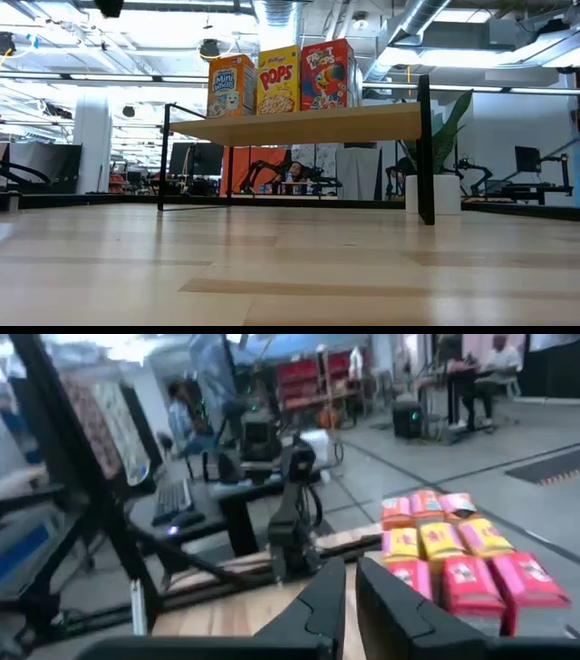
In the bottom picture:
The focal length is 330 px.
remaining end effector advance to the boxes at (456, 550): 21 cm.
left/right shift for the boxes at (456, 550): Right 13 cm.
